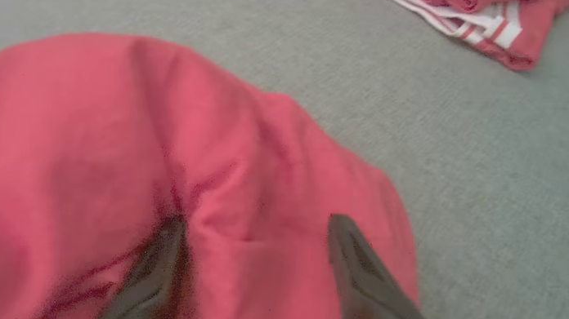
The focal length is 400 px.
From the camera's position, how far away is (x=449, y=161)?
0.193 metres

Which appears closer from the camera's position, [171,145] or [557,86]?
[171,145]

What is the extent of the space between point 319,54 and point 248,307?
0.596 feet

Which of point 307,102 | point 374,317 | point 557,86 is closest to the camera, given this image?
point 374,317

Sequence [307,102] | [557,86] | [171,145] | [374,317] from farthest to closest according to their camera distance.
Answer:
[557,86] > [307,102] > [171,145] > [374,317]

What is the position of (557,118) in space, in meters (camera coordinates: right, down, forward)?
(0.157, -0.023, 0.241)

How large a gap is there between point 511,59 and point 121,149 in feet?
0.859

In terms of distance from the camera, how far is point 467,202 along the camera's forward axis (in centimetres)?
17.8

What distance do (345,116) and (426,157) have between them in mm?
43

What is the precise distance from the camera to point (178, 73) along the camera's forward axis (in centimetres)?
10.1

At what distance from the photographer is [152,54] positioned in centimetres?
9.9

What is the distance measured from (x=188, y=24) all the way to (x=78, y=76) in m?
0.166

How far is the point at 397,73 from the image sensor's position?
23.7 cm

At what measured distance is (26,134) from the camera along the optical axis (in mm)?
81

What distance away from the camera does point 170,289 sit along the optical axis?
0.255 ft

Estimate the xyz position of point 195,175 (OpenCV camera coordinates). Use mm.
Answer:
(-20, 4, 91)

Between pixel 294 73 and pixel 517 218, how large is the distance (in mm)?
127

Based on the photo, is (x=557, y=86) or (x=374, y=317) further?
(x=557, y=86)

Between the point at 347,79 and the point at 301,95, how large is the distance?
32mm

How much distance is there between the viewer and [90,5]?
0.256 metres

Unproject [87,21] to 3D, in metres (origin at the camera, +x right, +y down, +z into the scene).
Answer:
(-0.118, -0.083, 0.238)

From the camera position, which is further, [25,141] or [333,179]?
[333,179]

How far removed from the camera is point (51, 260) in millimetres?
73
